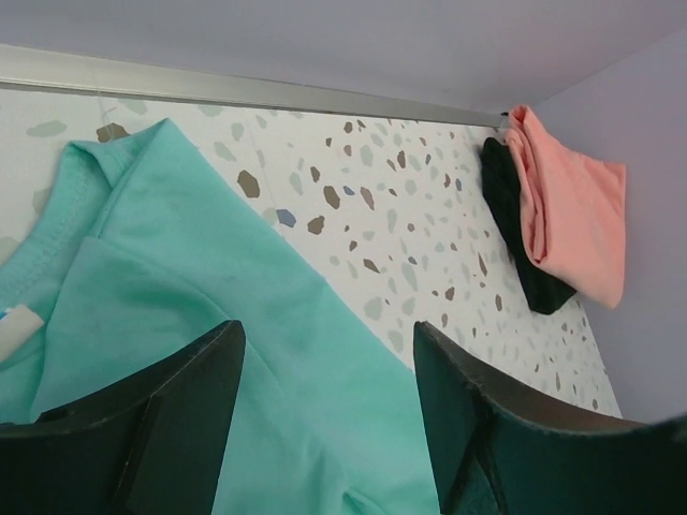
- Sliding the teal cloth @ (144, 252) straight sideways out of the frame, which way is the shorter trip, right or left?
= left
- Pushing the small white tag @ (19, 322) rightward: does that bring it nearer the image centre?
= yes
